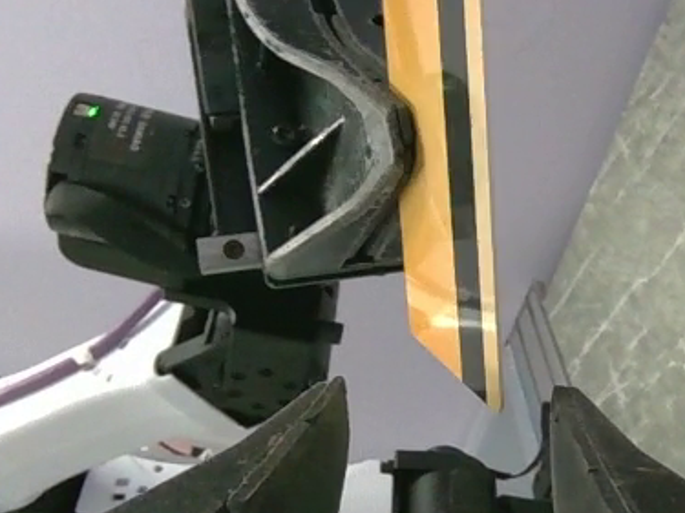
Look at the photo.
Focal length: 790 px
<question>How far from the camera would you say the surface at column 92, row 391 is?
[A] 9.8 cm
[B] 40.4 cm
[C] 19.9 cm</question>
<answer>B</answer>
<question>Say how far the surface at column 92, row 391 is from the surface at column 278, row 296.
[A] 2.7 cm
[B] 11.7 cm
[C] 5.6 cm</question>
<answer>B</answer>
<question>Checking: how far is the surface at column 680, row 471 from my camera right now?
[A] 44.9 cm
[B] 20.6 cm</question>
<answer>A</answer>
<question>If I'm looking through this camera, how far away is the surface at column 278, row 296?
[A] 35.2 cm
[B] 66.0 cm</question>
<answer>A</answer>
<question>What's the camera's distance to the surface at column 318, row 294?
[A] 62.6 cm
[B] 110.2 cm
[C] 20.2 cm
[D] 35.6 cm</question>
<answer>D</answer>
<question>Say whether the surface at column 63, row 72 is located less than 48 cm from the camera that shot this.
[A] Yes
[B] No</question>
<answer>B</answer>
